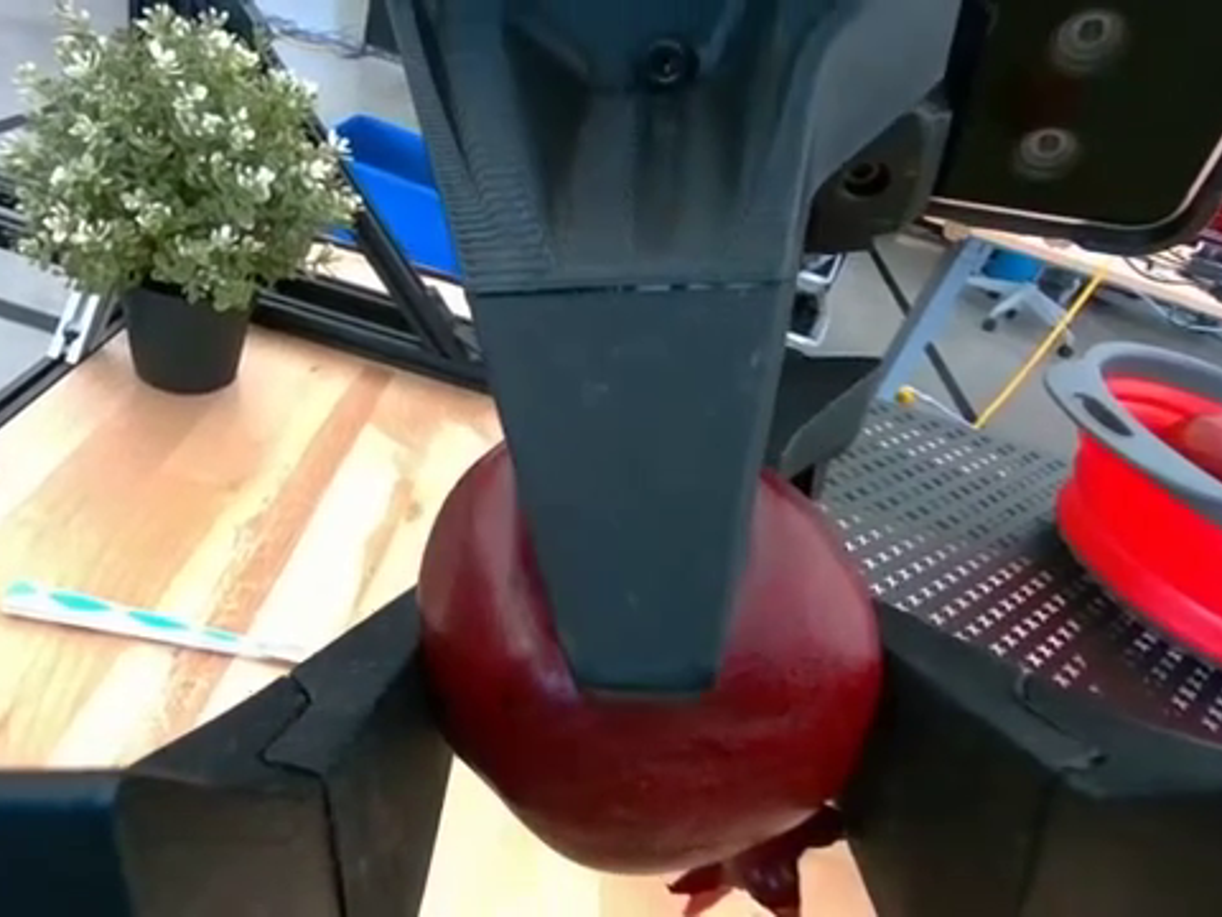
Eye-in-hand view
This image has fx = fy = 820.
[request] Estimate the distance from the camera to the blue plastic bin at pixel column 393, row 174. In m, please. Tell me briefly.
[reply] I'd estimate 2.372 m.
